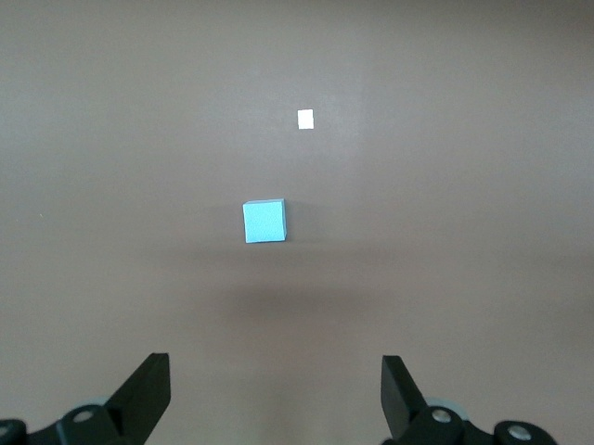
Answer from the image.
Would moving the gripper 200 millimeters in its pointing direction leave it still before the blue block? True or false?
True
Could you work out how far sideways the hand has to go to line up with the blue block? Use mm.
Left: 43 millimeters
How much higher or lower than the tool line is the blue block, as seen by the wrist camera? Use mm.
Up: 35 millimeters
